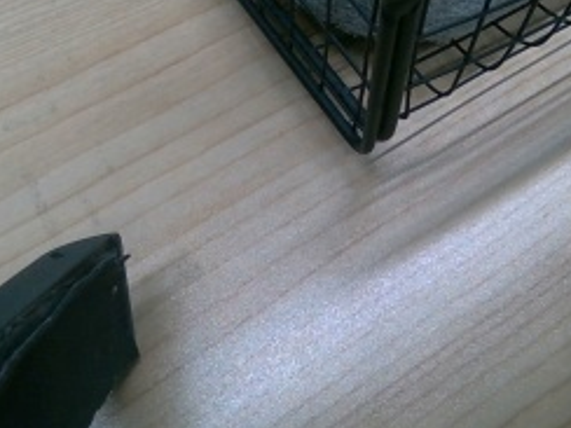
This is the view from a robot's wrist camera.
What is the depth value of the surface at (384, 106) in inches?
3.7
Depth order question: does the surface at (157, 15) come after the surface at (417, 286) going away from the camera? Return a boolean.
True
Which is nearer in depth, the surface at (497, 246) or the surface at (92, 323)?
surface at (92, 323)
Report the depth value at the surface at (155, 136). Measure in inches.
4.9
Judging from the image, how far is the surface at (155, 136) from the surface at (384, 106) in inches?
2.3
What distance is there between the surface at (417, 286) and the surface at (157, 15) in inches?
3.9
How far would I have to move to get from the surface at (497, 246) to the surface at (92, 323) in a straight line in inches?
3.1
